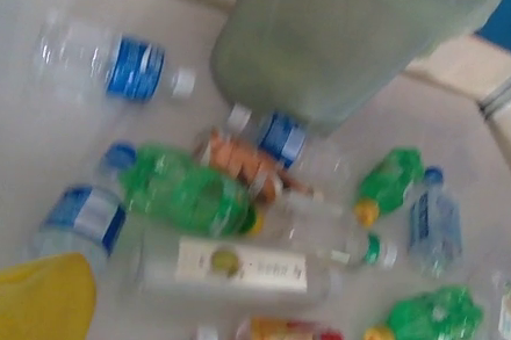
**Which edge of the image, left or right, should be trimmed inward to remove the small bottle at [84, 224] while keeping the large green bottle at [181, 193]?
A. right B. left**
B

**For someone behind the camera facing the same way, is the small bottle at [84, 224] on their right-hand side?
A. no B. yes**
A

